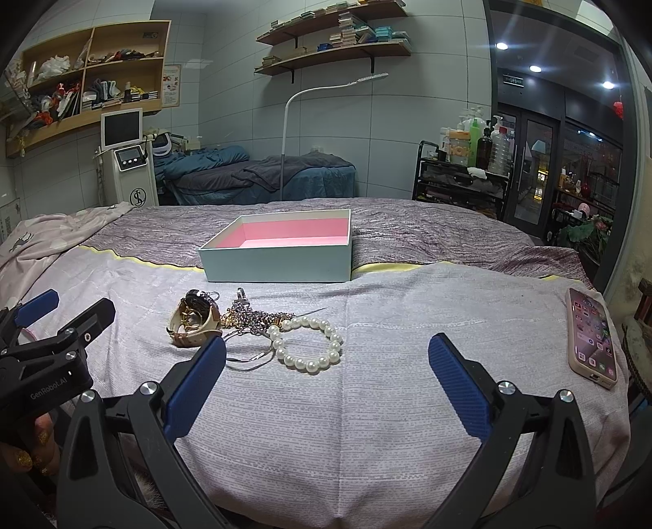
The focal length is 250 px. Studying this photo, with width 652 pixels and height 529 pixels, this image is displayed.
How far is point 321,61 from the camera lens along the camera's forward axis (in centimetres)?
133.7

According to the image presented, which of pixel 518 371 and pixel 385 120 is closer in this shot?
pixel 518 371

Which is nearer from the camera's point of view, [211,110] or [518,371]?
[518,371]

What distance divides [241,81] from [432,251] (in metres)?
2.510

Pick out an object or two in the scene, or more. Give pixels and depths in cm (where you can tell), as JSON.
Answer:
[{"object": "cream strap", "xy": [196, 320], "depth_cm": 24.5}, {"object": "pearl bracelet", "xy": [310, 344]}, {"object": "pink case", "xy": [593, 338]}]

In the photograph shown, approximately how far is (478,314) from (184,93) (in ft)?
11.485

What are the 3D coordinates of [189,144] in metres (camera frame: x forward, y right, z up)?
(2.429, -1.623, 1.417)

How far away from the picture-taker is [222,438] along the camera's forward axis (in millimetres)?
128

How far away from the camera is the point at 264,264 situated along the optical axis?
30.5 centimetres

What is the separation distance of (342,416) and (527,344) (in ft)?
0.592

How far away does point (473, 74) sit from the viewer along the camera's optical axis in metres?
0.892

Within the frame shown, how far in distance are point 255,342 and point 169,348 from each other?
92 mm

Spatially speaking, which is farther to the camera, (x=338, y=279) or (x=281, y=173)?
(x=281, y=173)

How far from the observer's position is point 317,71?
4.716ft

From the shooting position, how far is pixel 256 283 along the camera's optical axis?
320mm

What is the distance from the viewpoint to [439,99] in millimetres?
1087

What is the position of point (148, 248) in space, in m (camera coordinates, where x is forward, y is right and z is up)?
(0.454, -0.392, 0.033)

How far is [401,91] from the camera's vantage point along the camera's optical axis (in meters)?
1.194
